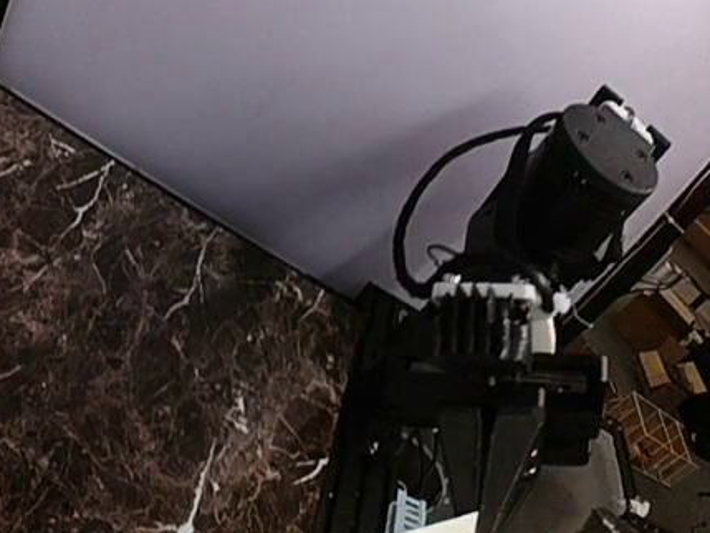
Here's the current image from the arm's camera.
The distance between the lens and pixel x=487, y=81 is 0.675 m.
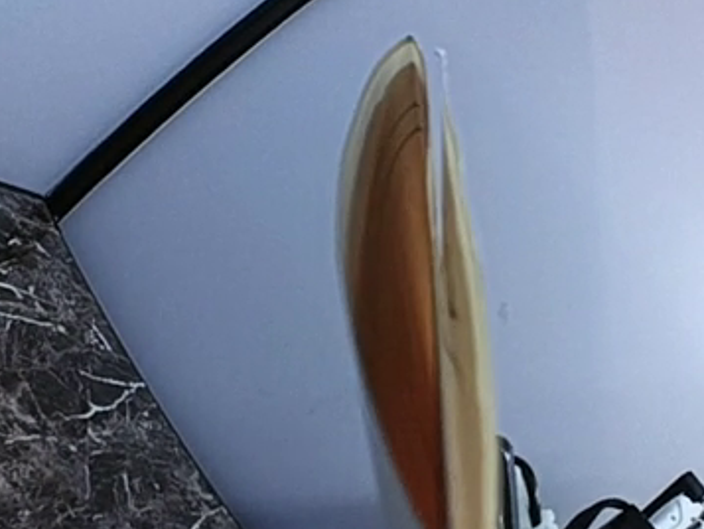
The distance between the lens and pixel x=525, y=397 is 0.750 m.
